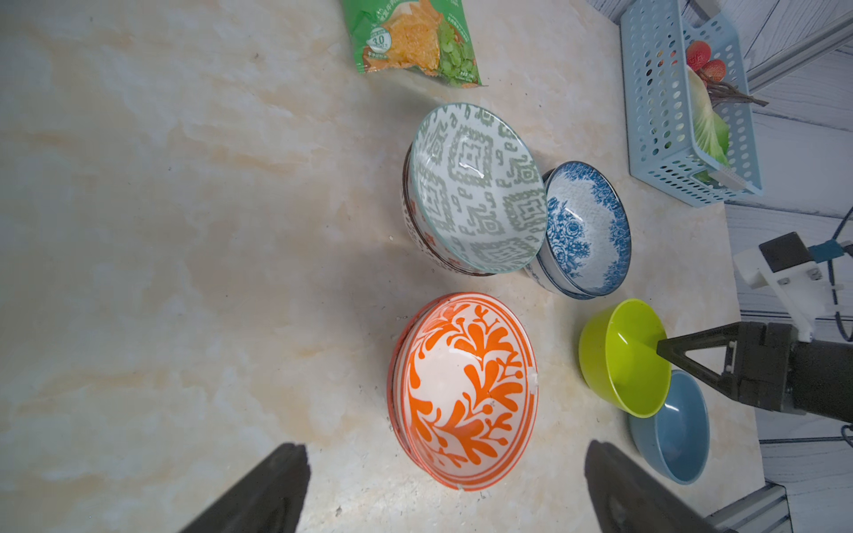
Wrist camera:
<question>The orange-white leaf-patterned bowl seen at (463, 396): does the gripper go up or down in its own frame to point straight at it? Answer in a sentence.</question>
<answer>In gripper coordinates, pointing straight at the orange-white leaf-patterned bowl seen at (463, 396) requires the gripper to move down.</answer>
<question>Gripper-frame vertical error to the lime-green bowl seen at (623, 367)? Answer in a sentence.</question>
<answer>In the tool frame, the vertical correction needed to align with the lime-green bowl seen at (623, 367) is 15.1 cm down.</answer>
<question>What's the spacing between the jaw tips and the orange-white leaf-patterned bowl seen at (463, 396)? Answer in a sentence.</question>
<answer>The orange-white leaf-patterned bowl seen at (463, 396) is located 14.9 cm from the end effector's fingertips.</answer>
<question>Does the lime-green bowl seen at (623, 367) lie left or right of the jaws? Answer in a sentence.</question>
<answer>Compared with the jaws, the lime-green bowl seen at (623, 367) is off to the right.</answer>
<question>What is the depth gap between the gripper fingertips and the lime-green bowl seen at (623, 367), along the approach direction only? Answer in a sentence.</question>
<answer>To be level with the lime-green bowl seen at (623, 367), the gripper must still advance 19.7 cm.</answer>
